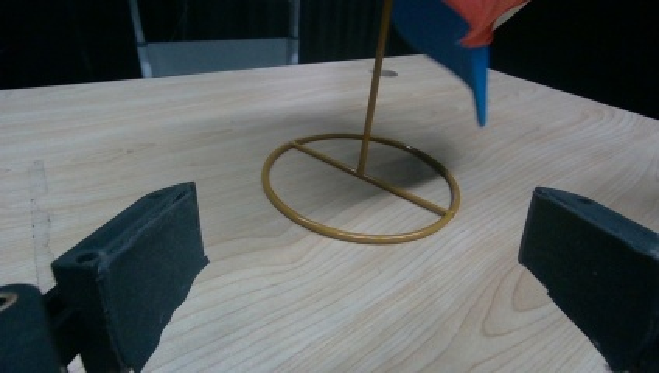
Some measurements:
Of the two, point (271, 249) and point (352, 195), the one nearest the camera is point (271, 249).
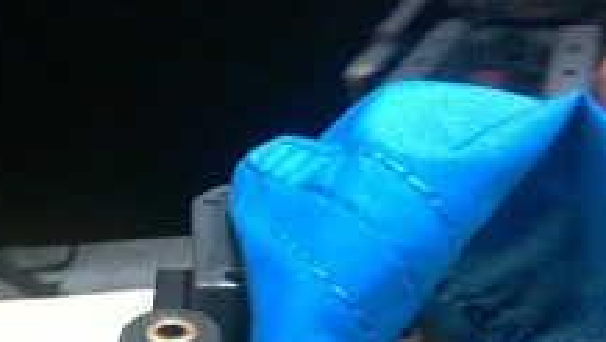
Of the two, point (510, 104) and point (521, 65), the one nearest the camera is point (510, 104).
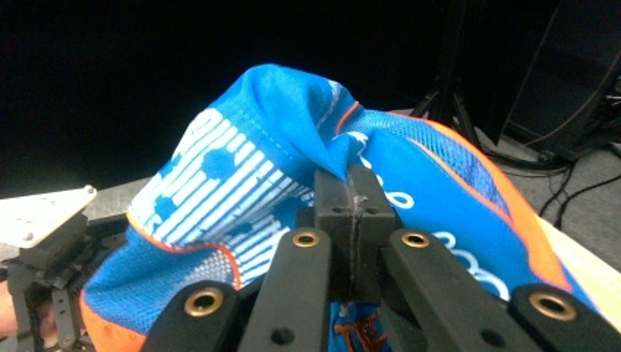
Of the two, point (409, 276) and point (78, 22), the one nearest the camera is point (409, 276).
